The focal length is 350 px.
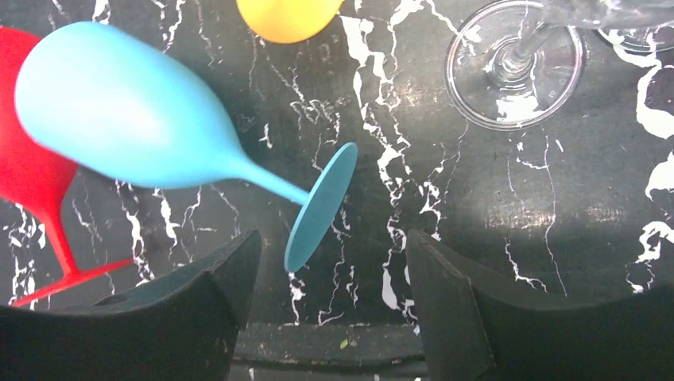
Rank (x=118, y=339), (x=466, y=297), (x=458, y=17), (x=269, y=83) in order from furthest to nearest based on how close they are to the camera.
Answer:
1. (x=269, y=83)
2. (x=458, y=17)
3. (x=466, y=297)
4. (x=118, y=339)

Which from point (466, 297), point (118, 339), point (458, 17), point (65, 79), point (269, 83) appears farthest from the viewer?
point (269, 83)

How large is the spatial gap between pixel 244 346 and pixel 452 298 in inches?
8.46

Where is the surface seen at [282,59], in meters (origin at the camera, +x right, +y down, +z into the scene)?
(-0.035, -0.086, 0.220)

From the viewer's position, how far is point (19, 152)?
0.217 meters

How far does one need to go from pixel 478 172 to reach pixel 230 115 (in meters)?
0.164

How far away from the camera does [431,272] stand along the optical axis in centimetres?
11.2

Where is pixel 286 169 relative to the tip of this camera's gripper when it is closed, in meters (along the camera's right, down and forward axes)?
(-0.026, -0.034, 0.079)

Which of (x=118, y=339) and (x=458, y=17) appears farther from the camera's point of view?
(x=458, y=17)

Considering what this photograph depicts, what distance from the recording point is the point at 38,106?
0.567 ft

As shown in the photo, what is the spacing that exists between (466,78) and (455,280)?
0.141 metres

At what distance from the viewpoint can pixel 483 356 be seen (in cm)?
7.3

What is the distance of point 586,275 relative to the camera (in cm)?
18.7

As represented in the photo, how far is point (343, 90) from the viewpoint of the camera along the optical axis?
0.212 m

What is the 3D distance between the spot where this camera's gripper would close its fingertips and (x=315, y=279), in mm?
93

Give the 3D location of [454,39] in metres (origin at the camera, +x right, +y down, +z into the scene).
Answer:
(0.065, -0.087, 0.191)

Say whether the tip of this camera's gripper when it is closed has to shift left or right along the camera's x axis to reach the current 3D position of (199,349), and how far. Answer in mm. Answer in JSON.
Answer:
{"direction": "left", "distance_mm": 26}

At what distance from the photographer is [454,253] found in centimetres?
11.2

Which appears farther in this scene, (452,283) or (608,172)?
(608,172)

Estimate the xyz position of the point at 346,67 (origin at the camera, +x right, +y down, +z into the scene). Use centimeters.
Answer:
(0.6, -7.7, 21.0)

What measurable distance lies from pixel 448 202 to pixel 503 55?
0.282 feet

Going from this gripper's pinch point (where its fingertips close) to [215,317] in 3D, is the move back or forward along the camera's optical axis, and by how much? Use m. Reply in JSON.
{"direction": "back", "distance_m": 0.054}

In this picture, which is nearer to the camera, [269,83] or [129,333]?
[129,333]

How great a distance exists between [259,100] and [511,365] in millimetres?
208

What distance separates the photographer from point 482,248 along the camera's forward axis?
0.659 ft

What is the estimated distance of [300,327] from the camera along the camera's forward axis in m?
0.242

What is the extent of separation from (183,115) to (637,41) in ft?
0.758
